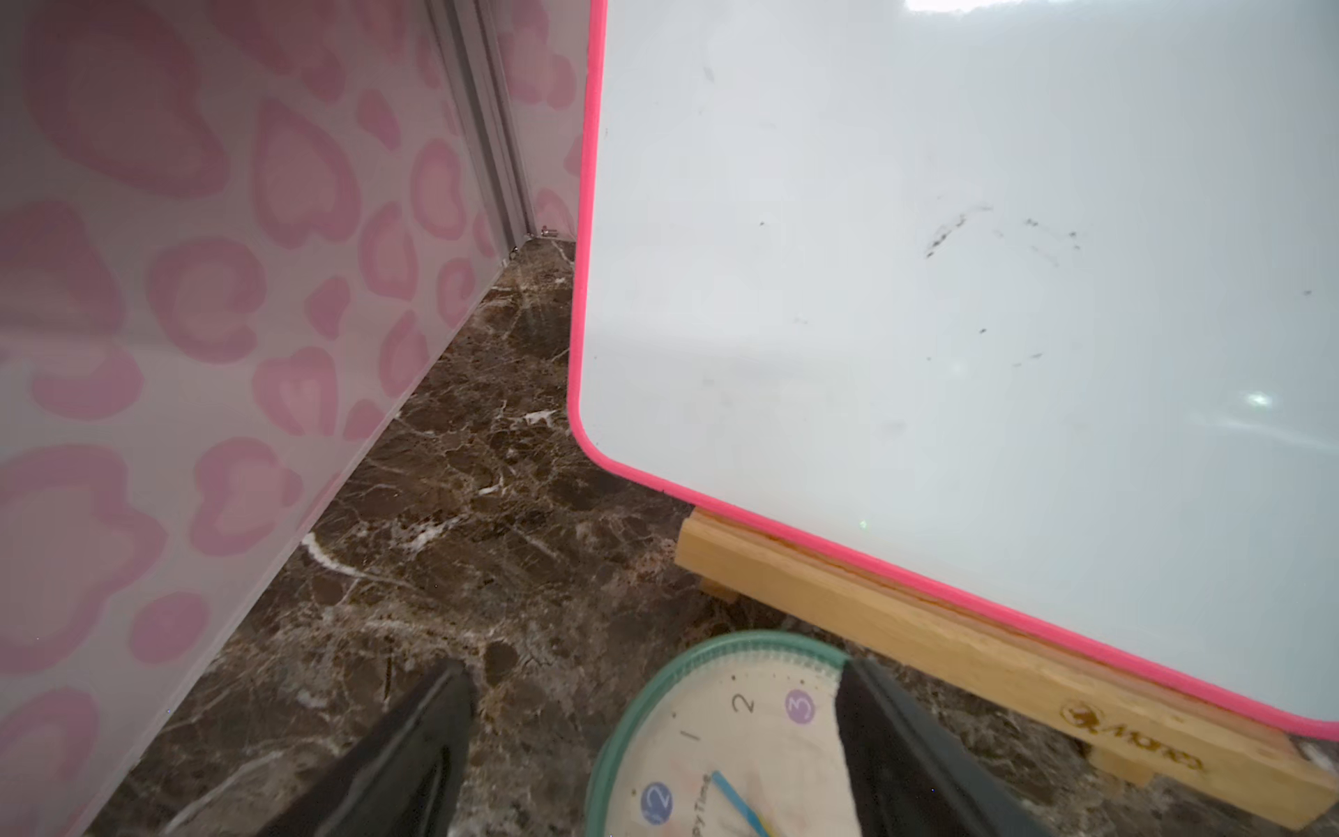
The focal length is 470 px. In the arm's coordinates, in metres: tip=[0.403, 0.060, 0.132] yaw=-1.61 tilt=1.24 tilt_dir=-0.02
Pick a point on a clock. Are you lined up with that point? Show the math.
Clock: pixel (724, 767)
Spot straight below the gripper: (666, 768)
Offset right in the picture ≈ 0.019 m
Offset up in the picture ≈ 0.001 m
Picture right, in the arm's axes = (cos(yaw), sin(yaw)) = (cos(-1.61), sin(-1.61)) = (-0.039, -0.999)
Picture up, in the arm's axes = (-sin(yaw), cos(yaw)) = (0.999, -0.039)
Move = offset right × picture right + offset up × picture up = 0.019 × (-0.039, -0.999) + 0.001 × (0.999, -0.039) = (0.000, -0.019) m
New position = tip + move = (0.403, 0.060) + (0.000, -0.019) = (0.403, 0.041) m
Distance to move = √(0.000² + (-0.019)²) = 0.019 m
Lined up (within 0.02 m)? 0.019 < 0.02, so yes
